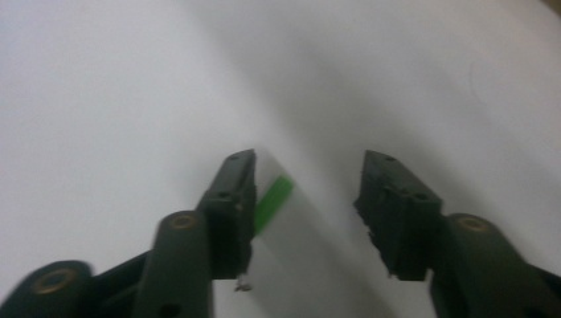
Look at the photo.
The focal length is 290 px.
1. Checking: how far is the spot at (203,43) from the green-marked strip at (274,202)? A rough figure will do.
0.08 metres
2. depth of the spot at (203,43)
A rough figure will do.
0.13 metres
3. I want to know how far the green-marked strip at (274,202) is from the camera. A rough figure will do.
0.11 metres
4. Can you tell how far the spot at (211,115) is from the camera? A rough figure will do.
0.12 metres
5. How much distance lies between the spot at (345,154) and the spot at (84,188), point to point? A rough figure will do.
0.10 metres
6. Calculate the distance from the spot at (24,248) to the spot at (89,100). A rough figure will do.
0.06 metres
